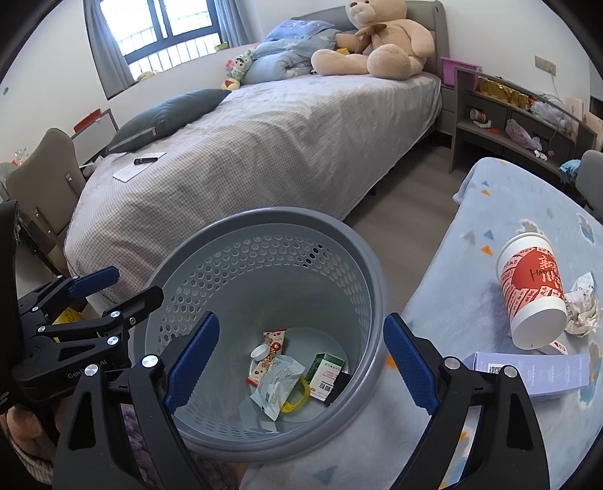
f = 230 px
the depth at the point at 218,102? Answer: 73.2 cm
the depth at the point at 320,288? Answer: 31.4 cm
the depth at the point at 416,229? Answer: 81.8 cm
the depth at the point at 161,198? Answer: 36.5 cm
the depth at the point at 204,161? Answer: 40.0 cm
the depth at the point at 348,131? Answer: 61.9 cm
